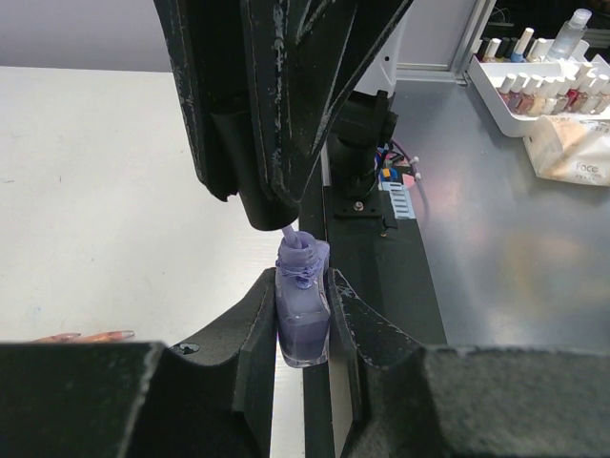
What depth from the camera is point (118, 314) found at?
0.424m

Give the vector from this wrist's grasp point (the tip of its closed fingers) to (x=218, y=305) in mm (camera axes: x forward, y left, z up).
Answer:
(291, 103, -66)

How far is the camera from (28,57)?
0.716m

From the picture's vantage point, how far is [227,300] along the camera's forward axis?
44.5cm

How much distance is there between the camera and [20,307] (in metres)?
0.421

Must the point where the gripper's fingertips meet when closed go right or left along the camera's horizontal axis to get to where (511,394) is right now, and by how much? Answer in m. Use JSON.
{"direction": "right", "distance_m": 0.019}

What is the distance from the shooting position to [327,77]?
9.6 centimetres

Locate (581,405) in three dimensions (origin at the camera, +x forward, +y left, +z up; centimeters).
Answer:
(3.1, -2.3, -1.4)

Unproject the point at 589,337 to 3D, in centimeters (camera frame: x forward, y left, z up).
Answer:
(44.3, -33.8, -12.3)

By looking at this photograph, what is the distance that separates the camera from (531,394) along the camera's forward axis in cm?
3.2

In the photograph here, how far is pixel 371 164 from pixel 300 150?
0.457m

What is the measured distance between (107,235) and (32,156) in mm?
207

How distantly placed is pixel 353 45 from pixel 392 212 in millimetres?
437

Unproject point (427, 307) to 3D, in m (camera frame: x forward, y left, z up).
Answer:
(0.447, -0.144, -0.087)

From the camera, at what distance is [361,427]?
0.063 meters

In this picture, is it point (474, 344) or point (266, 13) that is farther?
point (474, 344)

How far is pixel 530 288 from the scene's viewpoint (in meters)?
0.477

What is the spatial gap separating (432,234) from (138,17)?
2.082 ft

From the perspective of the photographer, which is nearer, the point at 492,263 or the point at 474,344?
the point at 474,344

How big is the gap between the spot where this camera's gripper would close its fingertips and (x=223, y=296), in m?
0.318

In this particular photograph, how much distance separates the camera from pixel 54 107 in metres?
0.625

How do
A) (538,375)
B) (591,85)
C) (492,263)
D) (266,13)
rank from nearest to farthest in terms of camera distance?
1. (538,375)
2. (266,13)
3. (492,263)
4. (591,85)

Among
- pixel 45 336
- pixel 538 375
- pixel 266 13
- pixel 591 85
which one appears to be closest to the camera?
pixel 538 375

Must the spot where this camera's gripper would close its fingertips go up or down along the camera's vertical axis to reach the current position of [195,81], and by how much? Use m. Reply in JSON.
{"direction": "up", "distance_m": 0.053}

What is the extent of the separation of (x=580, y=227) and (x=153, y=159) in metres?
0.646

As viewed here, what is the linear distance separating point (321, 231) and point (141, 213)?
248 millimetres

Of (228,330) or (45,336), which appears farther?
(45,336)
